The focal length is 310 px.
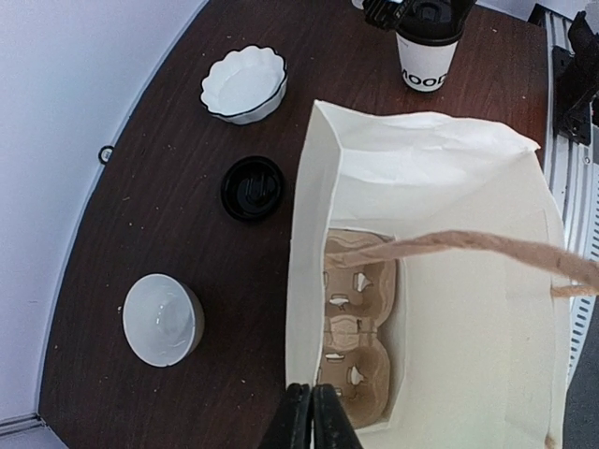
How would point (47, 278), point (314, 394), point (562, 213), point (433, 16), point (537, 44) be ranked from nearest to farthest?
point (314, 394), point (433, 16), point (562, 213), point (537, 44), point (47, 278)

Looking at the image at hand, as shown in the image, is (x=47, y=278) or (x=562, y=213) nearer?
(x=562, y=213)

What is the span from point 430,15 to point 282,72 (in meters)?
0.229

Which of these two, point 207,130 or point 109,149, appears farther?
point 109,149

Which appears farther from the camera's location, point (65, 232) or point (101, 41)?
point (65, 232)

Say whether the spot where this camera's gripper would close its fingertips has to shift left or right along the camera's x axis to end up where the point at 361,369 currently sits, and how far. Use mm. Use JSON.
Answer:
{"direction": "right", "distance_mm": 54}

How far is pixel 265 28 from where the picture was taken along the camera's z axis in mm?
495

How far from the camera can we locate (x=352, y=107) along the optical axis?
0.426 m

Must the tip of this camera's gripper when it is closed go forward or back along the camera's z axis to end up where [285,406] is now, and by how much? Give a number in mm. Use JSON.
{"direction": "back", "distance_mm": 17}

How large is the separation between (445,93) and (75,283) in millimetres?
702

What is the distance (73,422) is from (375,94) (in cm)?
79.1

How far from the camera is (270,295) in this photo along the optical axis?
39.1cm

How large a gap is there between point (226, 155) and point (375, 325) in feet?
1.038

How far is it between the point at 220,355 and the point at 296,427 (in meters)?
0.359

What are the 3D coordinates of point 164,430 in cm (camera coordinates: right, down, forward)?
(-21.8, 29.9, 38.1)

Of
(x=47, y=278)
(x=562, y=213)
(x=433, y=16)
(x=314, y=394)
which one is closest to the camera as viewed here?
(x=314, y=394)

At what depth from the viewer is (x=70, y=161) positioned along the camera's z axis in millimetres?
460

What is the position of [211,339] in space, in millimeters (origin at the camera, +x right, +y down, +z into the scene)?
(-129, 142, 396)

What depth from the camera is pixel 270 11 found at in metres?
0.505

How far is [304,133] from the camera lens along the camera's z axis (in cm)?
43.0

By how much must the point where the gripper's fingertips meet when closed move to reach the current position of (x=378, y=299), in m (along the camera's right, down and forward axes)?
(0.071, 0.014, 0.218)

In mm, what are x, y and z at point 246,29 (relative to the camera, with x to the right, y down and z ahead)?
(-116, -387, 504)

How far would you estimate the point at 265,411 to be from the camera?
0.363m

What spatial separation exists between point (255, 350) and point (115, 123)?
509 mm

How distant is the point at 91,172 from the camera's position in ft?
1.685

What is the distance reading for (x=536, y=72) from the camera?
1.243 ft

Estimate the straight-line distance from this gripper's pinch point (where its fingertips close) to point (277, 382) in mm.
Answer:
308
